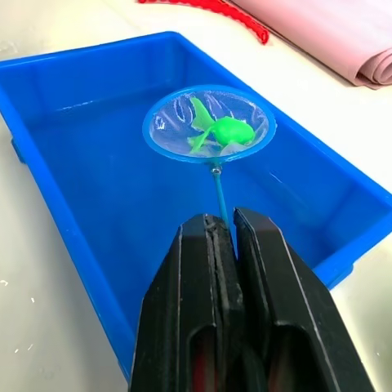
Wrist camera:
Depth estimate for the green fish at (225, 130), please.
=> 184 millimeters
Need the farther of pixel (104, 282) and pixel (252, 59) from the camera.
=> pixel (252, 59)
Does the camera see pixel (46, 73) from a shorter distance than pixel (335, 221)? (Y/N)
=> N
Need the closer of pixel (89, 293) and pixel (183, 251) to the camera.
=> pixel (183, 251)
